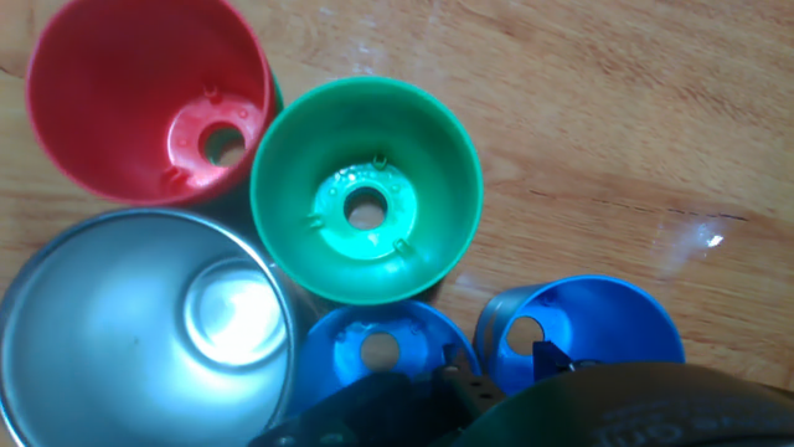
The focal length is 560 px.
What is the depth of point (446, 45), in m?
0.319
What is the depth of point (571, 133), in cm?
32.2
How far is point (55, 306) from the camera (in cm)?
18.8
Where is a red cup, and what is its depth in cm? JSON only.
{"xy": [153, 86], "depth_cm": 24.2}
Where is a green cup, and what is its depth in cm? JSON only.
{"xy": [367, 148], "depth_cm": 26.2}
